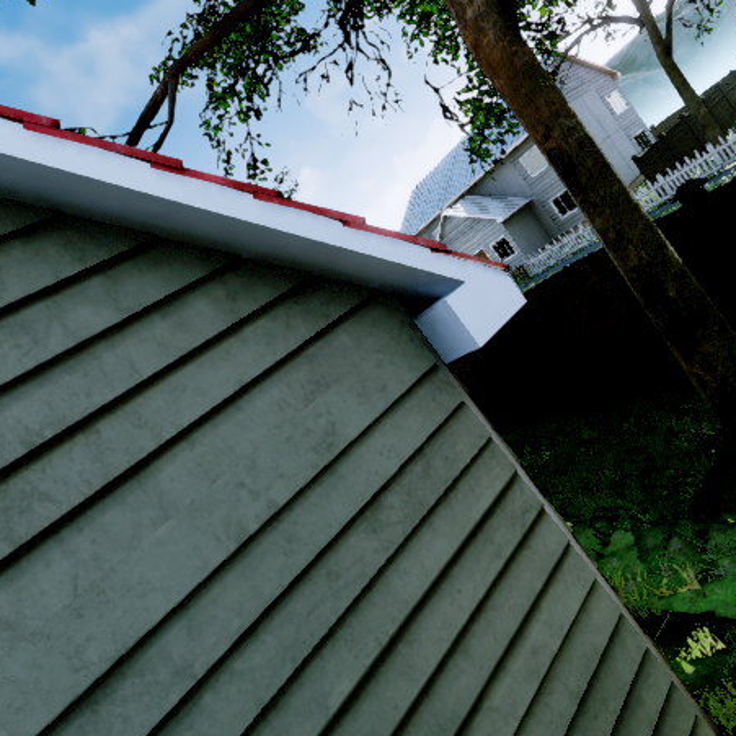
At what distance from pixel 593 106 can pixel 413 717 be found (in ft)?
118

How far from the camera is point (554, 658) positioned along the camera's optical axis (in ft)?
8.76

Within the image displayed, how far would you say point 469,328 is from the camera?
2615mm

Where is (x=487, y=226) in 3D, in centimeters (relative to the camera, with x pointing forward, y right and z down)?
(3050, 708, -849)

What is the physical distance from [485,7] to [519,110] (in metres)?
0.98

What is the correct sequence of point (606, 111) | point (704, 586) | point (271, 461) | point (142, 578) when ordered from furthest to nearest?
1. point (606, 111)
2. point (704, 586)
3. point (271, 461)
4. point (142, 578)

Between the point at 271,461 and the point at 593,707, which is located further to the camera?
the point at 593,707

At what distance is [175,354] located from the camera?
219 centimetres

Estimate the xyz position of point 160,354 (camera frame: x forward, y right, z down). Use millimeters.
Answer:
(2169, -851, -59)

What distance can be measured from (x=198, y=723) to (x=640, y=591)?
14.3ft

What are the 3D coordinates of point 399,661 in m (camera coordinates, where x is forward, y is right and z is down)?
(2.29, 0.13, 1.25)

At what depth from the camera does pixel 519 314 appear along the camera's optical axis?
849 cm

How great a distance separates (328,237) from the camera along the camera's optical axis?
2.36 m

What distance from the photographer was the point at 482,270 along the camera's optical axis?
278 centimetres

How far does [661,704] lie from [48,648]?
9.94ft

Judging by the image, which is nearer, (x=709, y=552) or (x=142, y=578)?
(x=142, y=578)

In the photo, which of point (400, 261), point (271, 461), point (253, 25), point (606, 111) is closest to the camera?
point (271, 461)

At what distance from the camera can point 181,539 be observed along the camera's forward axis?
79.4 inches

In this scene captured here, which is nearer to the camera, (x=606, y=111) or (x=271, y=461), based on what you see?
(x=271, y=461)

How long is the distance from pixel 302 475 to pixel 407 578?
68 centimetres

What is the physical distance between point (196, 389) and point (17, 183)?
1015mm

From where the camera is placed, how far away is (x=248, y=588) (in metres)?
2.08

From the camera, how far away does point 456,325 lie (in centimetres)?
265
